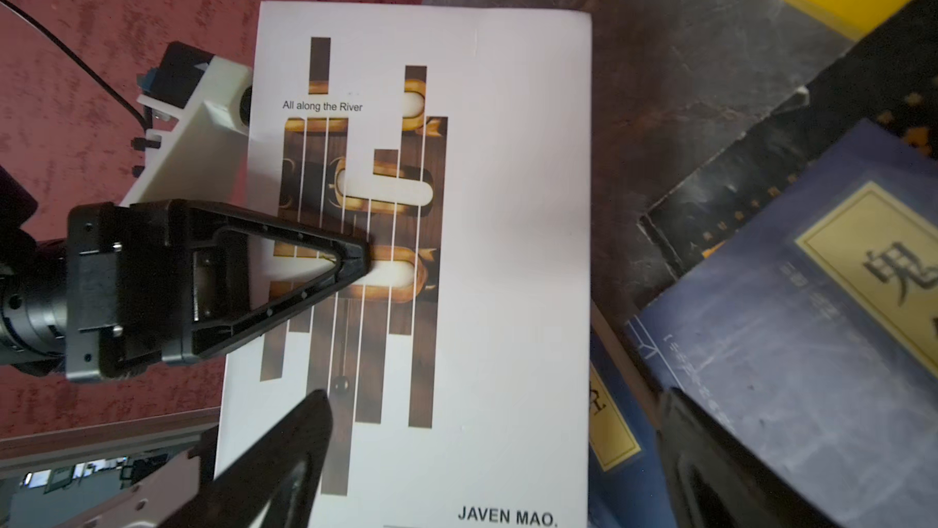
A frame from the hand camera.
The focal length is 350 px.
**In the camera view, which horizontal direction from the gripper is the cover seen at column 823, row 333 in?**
right

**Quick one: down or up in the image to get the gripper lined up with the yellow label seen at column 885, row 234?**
up

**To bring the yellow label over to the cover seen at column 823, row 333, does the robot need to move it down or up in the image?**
down

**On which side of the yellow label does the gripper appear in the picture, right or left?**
left

